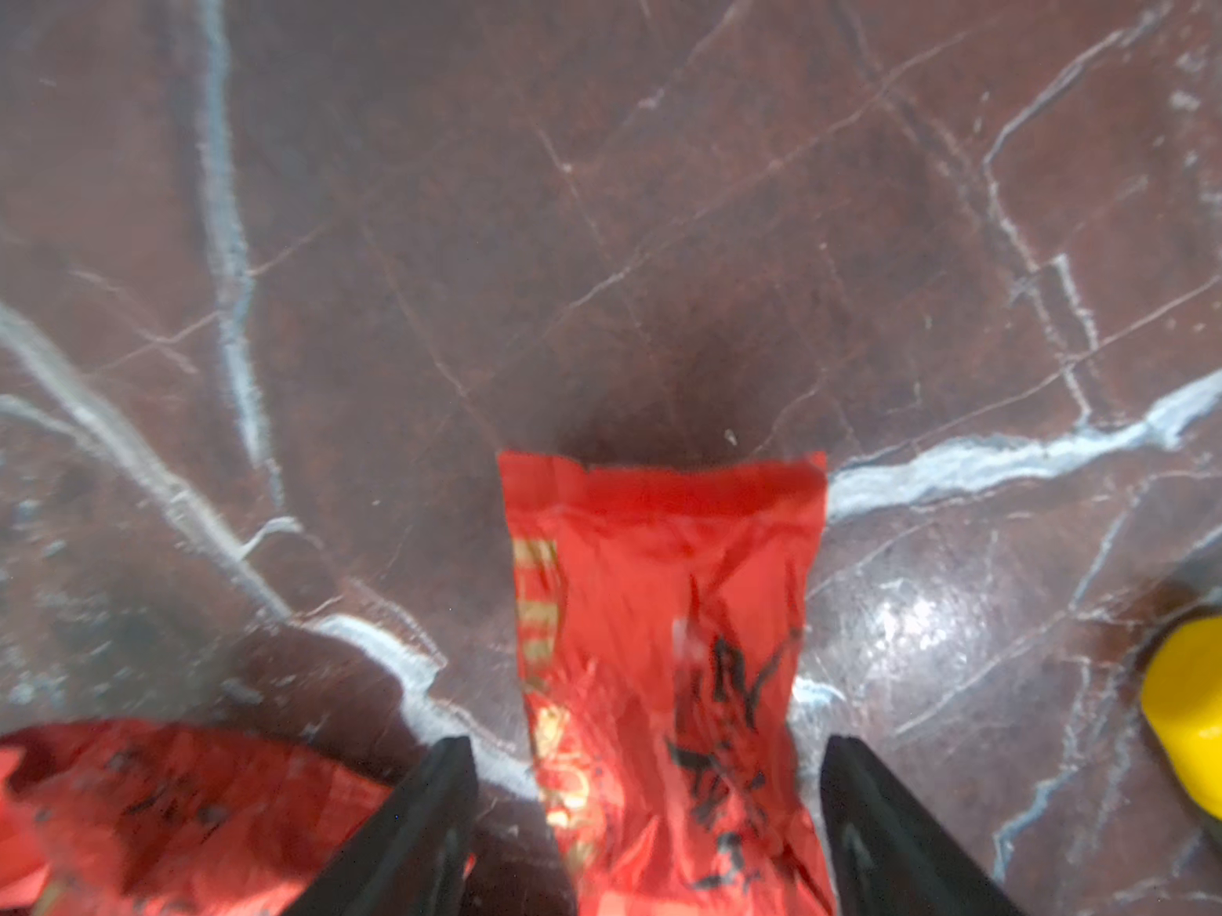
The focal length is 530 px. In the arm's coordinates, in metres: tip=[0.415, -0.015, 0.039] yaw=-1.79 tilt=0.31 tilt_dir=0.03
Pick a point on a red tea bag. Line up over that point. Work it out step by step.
Red tea bag: at (664, 618)
Spot straight below the gripper: (647, 763)
Gap right in the picture: about 0.003 m
Gap up in the picture: about 0.027 m
Picture right, in the arm's axes = (cos(yaw), sin(yaw)) = (cos(-1.79), sin(-1.79)) = (-0.217, -0.976)
Picture up, in the arm's axes = (-sin(yaw), cos(yaw)) = (0.976, -0.217)
Move = gap right * picture right + gap up * picture up = 0.003 * (-0.217, -0.976) + 0.027 * (0.976, -0.217) = (0.026, -0.009) m
New position = tip + move = (0.415, -0.015) + (0.026, -0.009) = (0.441, -0.024) m
Length of the move = sqrt(0.026^2 + (-0.009)^2) = 0.028 m
Lined up before moving (within 0.02 m)? 0.028 >= 0.02, so no
